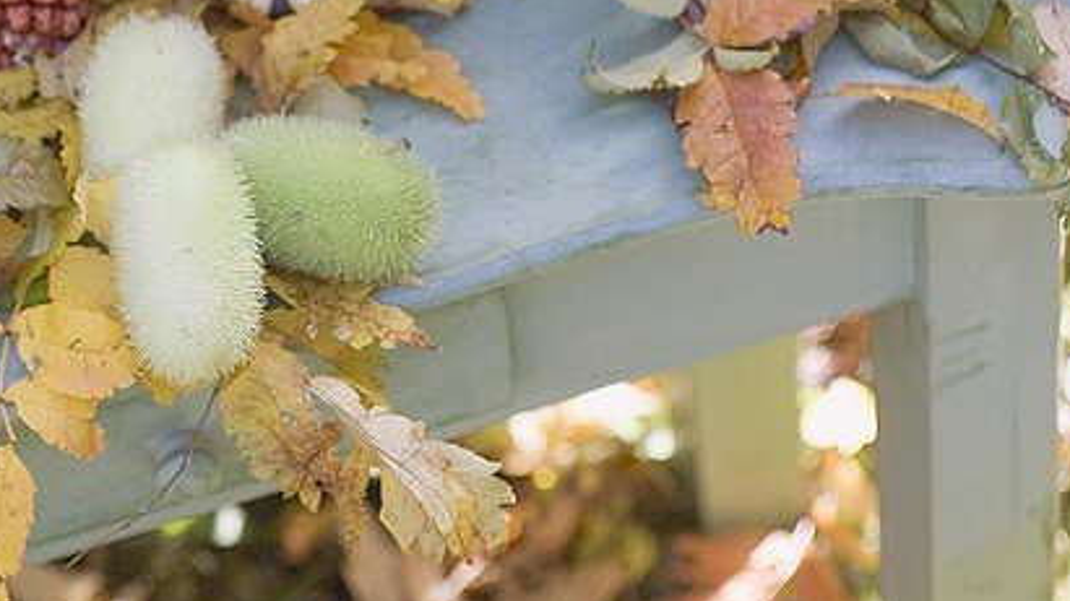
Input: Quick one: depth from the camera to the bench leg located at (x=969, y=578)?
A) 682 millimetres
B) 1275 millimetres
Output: B)
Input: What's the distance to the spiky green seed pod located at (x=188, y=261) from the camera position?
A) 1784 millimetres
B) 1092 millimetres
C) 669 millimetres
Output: B)
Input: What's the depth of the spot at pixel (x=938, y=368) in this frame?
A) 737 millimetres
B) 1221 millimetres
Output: B)
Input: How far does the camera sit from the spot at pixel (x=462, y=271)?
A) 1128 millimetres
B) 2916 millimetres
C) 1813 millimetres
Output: A)
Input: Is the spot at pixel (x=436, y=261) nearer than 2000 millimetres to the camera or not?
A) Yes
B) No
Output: A)
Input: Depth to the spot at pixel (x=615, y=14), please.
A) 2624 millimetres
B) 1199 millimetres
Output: B)
